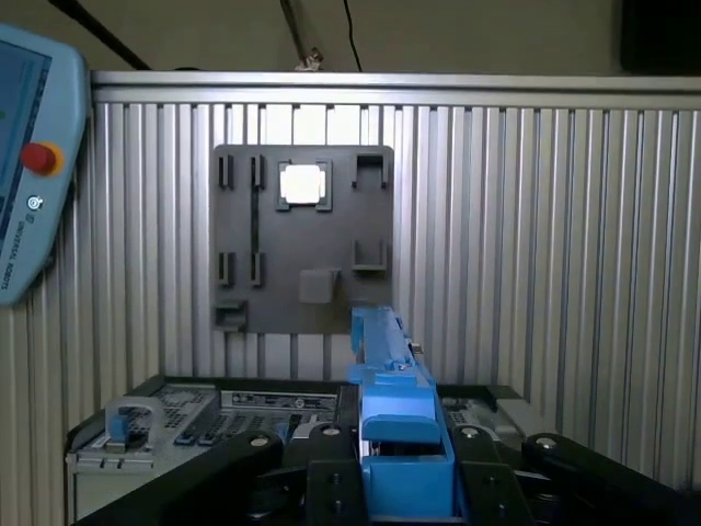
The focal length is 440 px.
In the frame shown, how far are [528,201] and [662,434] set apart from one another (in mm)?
325

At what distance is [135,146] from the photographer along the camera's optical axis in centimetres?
50.0

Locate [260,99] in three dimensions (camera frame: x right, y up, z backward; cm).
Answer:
(-10.4, 19.6, -49.9)

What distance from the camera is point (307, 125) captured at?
501 millimetres

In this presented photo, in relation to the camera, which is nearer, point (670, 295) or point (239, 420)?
point (239, 420)

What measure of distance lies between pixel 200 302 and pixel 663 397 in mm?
559

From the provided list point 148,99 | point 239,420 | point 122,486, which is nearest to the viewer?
point 122,486

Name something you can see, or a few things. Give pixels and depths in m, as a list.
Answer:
- open computer case (220, 421): 0.426 m
- teach pendant (33, 186): 0.463 m
- blue carrier rail (404, 411): 0.118 m
- slatted tabletop (548, 219): 0.507 m
- grey fixture plate (264, 297): 0.500 m
- small square chip (303, 184): 0.484 m

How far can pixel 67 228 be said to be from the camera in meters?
0.501

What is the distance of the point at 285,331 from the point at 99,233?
245mm

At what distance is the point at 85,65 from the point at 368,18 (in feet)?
3.321

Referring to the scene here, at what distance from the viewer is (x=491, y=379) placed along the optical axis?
512 mm

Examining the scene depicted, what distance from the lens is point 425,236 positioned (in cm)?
50.6

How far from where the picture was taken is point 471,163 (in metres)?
0.505

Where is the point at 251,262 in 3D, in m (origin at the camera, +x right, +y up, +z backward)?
(-0.111, 0.008, -0.490)

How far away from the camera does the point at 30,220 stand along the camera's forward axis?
0.466 meters

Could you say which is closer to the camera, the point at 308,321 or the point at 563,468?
the point at 563,468

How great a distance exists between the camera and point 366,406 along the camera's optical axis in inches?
4.70
